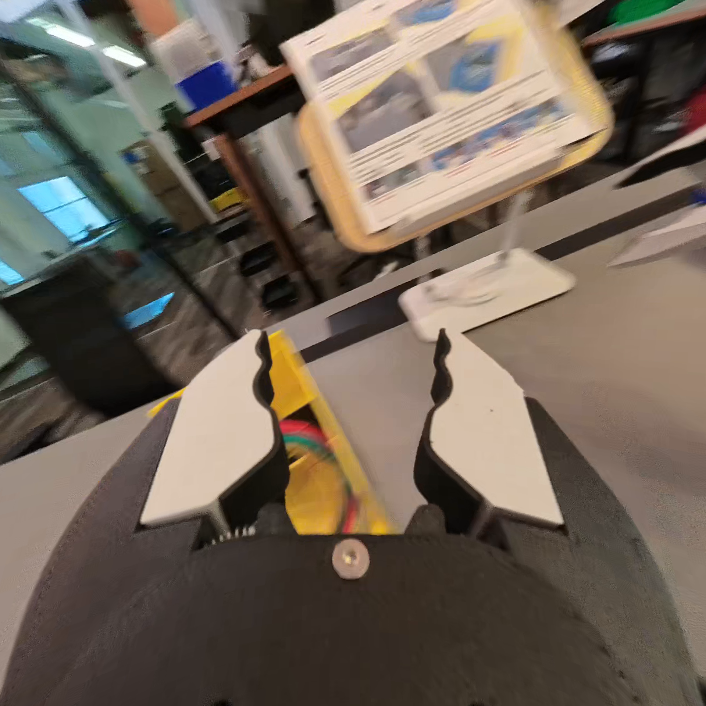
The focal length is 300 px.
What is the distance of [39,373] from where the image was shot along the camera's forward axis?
11.409ft

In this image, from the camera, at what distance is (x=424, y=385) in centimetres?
39.8

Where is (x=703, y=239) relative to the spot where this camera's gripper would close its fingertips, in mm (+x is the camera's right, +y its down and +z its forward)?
(219, -60, 42)

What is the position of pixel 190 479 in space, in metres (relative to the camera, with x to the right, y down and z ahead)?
(-0.036, 0.028, 0.065)

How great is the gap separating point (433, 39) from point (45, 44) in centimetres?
546.5

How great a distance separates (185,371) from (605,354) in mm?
2443

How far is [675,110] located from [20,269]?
26.344ft

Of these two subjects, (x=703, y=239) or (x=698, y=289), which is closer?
(x=703, y=239)

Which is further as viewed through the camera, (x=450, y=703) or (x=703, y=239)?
(x=703, y=239)

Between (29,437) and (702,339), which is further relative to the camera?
(29,437)

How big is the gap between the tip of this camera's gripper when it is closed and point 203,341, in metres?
2.678

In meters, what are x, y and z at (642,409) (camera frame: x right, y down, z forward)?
(0.276, 0.053, 0.282)

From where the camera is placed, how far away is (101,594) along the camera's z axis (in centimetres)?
4.8

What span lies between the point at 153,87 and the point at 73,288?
17.948 feet

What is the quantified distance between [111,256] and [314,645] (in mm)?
6150

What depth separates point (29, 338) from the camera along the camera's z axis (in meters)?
0.949

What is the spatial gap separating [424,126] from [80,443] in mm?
989

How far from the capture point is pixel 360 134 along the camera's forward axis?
387mm

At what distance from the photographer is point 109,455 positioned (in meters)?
0.651

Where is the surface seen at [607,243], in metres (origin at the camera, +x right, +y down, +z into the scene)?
(0.397, -0.171, 0.462)

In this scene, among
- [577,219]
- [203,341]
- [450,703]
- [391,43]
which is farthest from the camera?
[203,341]

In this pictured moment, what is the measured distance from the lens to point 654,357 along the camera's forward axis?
1.022 ft

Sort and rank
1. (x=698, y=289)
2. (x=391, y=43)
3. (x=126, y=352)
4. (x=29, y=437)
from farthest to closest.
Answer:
(x=29, y=437) → (x=126, y=352) → (x=391, y=43) → (x=698, y=289)

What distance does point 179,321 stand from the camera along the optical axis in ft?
9.900

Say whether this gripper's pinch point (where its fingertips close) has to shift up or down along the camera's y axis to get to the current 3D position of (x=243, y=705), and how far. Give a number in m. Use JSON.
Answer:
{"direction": "down", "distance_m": 0.053}

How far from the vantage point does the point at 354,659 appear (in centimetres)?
3.9

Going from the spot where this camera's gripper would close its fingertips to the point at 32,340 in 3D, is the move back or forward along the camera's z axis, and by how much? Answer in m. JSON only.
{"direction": "forward", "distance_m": 0.807}
